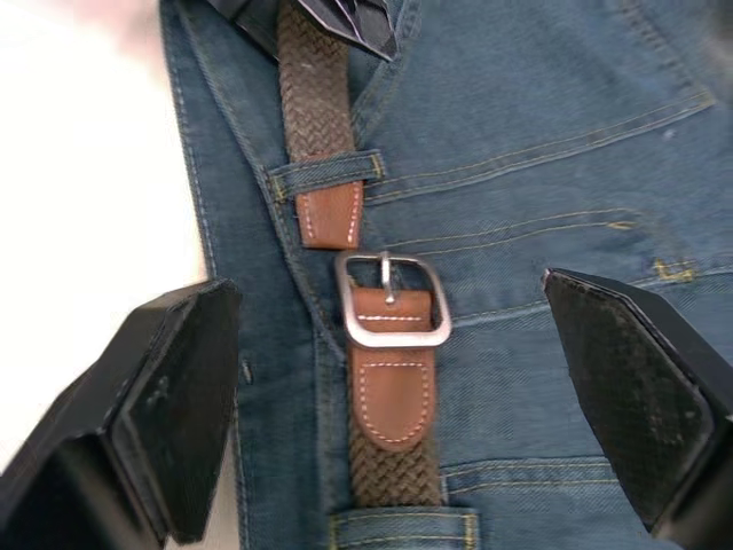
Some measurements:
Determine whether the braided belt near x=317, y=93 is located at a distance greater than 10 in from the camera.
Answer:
Nope
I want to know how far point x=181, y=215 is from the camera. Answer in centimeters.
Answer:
17.3 cm
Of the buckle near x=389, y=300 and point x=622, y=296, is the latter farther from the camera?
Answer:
Nope
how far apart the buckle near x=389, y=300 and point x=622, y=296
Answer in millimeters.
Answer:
83 mm
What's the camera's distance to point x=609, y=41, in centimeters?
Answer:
25.7 cm
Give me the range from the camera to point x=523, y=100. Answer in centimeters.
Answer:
23.0 cm
